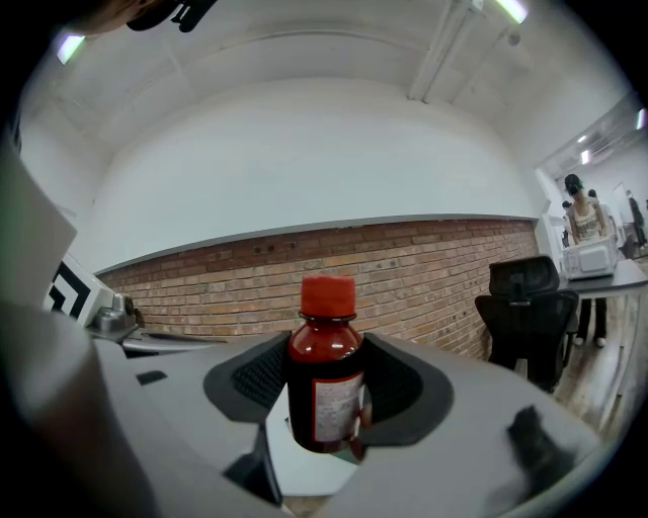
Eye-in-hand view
lens-to-spot at (362, 312) distance (millimeters):
765
3D distance between the spot at (246, 304) and the small dark-red bottle at pixel (324, 380) (millimeters):
798
estimated depth of the spot at (430, 156) (millimeters):
840
the small dark-red bottle at pixel (324, 380)/the spot at (246, 304) farther from lens:
spot at (246, 304)
the spot at (399, 167) range from camera (millimeters):
789
the spot at (196, 223) vs the spot at (339, 281) farther:
spot at (196, 223)
